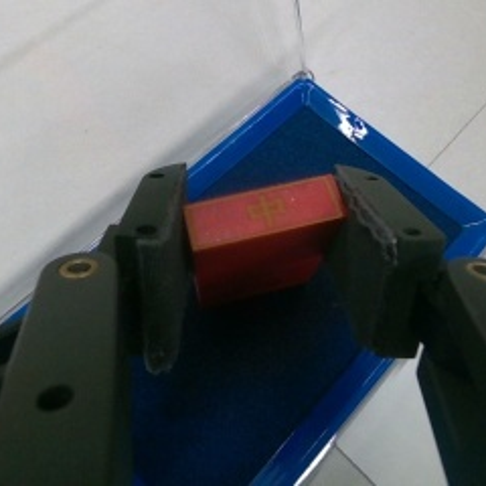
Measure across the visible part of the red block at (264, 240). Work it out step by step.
Actual size ≈ 3.0 cm
Opposite edges: (193, 256), (341, 223)
Size in pixels = √((341 - 193)² + (256 - 223)²) = 152 px
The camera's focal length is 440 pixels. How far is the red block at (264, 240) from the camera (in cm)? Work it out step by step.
Depth = focal length · actual size / size in pixels = 440 · 3.0 / 152 = 8.7 cm
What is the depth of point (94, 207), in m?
0.151
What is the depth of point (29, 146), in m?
0.159
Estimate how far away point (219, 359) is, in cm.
11.8
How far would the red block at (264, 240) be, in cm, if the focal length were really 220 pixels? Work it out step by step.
Depth = focal length · actual size / size in pixels = 220 · 3.0 / 152 = 4.3 cm
